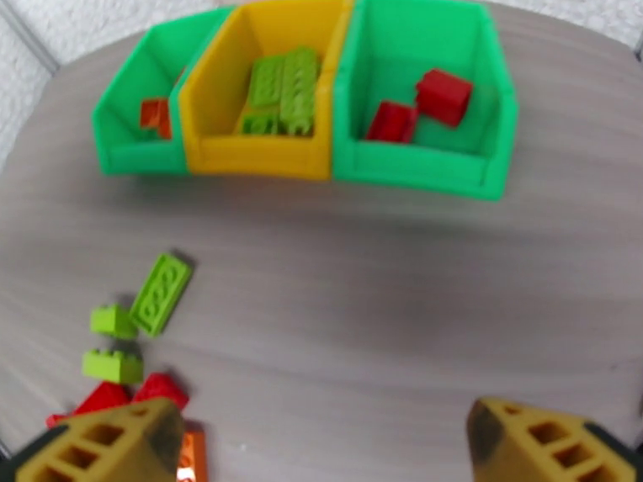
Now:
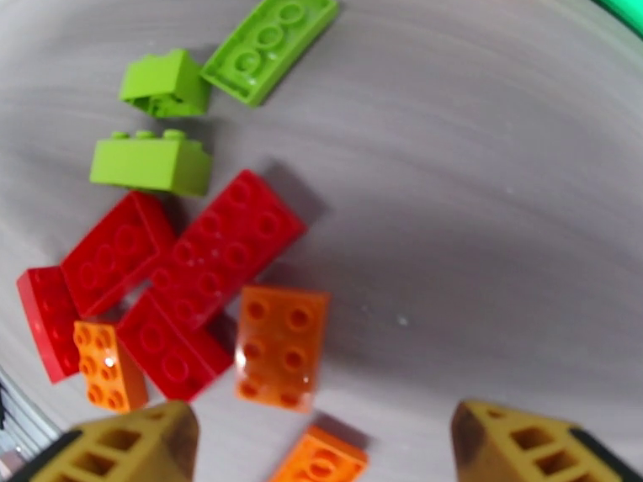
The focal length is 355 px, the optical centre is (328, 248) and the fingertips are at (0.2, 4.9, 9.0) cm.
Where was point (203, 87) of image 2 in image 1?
[131, 325]
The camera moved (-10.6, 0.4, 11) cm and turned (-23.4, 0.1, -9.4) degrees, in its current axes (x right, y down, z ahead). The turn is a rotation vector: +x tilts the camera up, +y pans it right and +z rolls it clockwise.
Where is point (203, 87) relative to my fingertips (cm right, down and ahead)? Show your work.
Same point in image 1: (131, 325)
Lens distortion: too large to triangulate
Depth by eye ≈ 14.1 cm
Right of the camera ≈ -5.7 cm
Down from the camera ≈ -7.4 cm
Offset = (right, down, depth) - fingertips = (-5.7, -7.4, 14.1) - (0.2, 4.9, 9.0) = (-5.9, -12.3, 5.1) cm
Would the fingertips close on that exact spot? no
